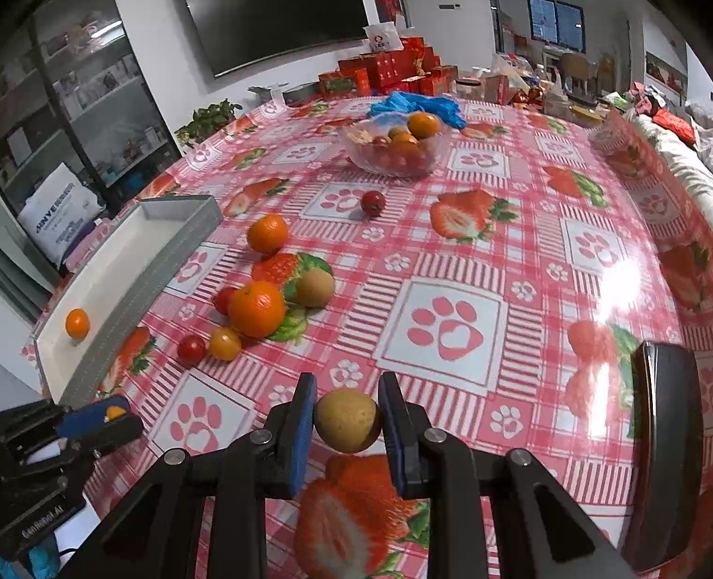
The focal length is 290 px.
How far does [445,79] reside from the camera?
7.164ft

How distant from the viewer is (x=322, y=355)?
17.7cm

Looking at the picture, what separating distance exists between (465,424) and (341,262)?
5.87 inches

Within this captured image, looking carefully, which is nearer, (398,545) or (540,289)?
(398,545)

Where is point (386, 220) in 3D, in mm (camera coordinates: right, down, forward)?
(27, -62, 255)

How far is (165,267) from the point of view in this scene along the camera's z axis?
0.250 metres

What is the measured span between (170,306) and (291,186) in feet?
0.644

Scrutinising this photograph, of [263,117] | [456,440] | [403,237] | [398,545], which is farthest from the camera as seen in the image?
[263,117]

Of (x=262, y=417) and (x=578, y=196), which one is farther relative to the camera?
(x=578, y=196)

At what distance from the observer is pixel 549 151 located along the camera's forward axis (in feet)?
1.044

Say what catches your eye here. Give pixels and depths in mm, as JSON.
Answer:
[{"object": "lone red tomato", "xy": [373, 202], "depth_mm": 248}, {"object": "yellow tomato", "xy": [225, 343], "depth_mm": 176}, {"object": "brown round fruit", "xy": [347, 420], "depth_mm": 97}]

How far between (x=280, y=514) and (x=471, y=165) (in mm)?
372

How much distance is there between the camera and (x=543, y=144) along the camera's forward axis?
0.334 metres

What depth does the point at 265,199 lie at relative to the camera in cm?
32.4

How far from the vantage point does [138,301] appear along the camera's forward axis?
0.225 metres

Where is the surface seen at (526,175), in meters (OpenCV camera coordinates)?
(0.200, -0.137, 0.278)

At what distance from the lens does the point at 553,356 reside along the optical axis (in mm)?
147

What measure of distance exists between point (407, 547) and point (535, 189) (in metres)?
0.332
